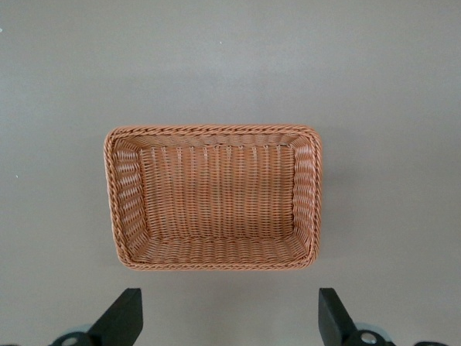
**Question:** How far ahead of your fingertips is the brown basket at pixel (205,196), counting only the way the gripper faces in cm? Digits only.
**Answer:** 38.1

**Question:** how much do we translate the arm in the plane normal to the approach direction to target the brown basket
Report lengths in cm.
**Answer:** 7.1 left / 0.1 up

